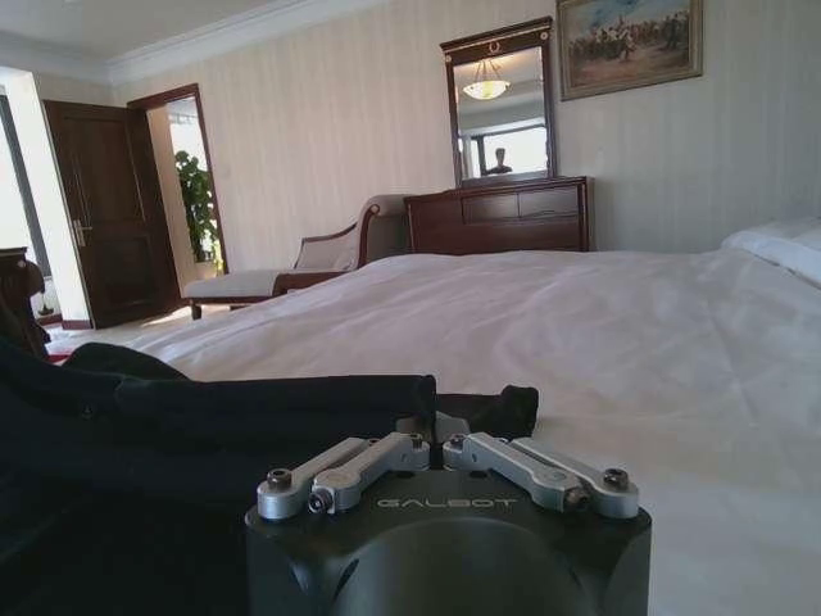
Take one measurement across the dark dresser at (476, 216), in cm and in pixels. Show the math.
Physical span ≈ 113.0 cm
Edges: (410, 219), (589, 213)
Span in pixels = √((589 - 410)² + (219 - 213)²) = 179 px
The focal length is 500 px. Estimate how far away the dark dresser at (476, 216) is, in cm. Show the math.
Distance = focal length × physical span / span in pixels = 500 × 113.0 / 179 = 315.6 cm
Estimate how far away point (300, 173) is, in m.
4.213
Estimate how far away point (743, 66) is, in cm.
282.6
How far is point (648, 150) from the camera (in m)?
3.116
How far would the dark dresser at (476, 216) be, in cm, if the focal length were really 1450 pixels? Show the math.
Distance = focal length × physical span / span in pixels = 1450 × 113.0 / 179 = 915.4 cm
